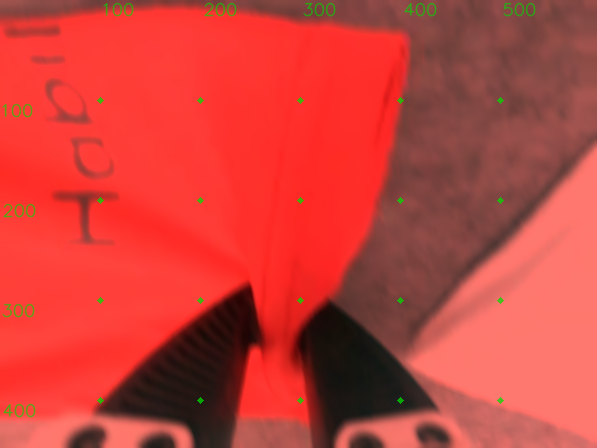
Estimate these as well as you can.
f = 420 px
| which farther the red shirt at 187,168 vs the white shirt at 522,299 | white shirt |
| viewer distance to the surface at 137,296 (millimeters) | 140 |
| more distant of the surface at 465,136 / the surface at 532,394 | surface at 532,394 |
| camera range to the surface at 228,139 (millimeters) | 118 |
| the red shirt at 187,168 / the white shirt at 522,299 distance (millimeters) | 121 |
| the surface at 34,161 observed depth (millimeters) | 122 |
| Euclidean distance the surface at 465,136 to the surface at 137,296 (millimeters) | 116 |
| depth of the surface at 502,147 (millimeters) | 127 |
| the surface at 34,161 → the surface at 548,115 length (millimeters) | 149 |
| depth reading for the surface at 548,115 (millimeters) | 122 |
